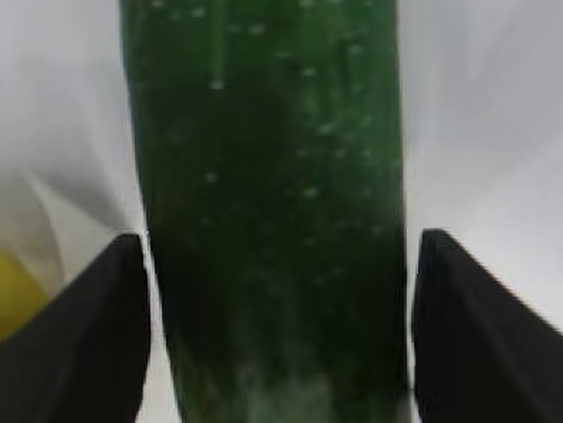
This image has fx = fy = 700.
Prompt: What's the z-distance of the cucumber @ <267, 146> from the camera, in m?
Response: It's about 0.088 meters away.

Prompt: Tell me the distance from the viewpoint to the spot at <19, 363>. (Unit: m)
Response: 0.083 meters or so.

Prompt: what depth is the spot at <178, 56> at
(Unit: m)
Response: Around 0.087 meters.

Prompt: between the spot at <526, 248> and the spot at <433, 347> which is further from camera
Response: The spot at <526, 248> is more distant.

Prompt: the spot at <459, 204> vs the spot at <214, 257>, which is further away
Response: It's the spot at <459, 204>.

Prompt: Work out how far the spot at <159, 93> is from the camera's viewpoint. (Unit: m)
Response: 0.091 meters from the camera.

